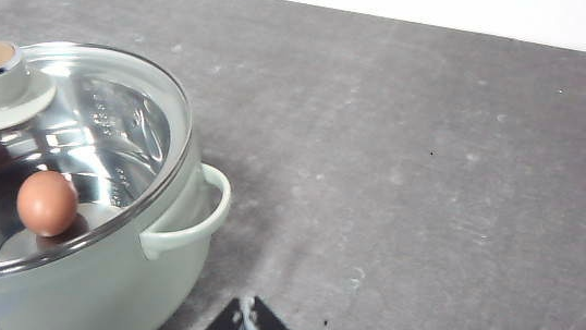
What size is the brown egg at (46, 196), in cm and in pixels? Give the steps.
True size ~ 4.9 cm
Edge pixels: (46, 171), (46, 235)
Size in the image = 235 - 171 = 64 px
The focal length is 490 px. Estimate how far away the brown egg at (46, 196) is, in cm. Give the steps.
Depth = focal length * true size / size in the image = 490 * 4.9 / 64 = 37.5 cm
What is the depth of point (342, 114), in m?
0.563
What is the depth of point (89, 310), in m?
0.295
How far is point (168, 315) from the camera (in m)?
0.353
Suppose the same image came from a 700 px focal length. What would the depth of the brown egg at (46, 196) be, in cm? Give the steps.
Depth = focal length * true size / size in the image = 700 * 4.9 / 64 = 53.6 cm
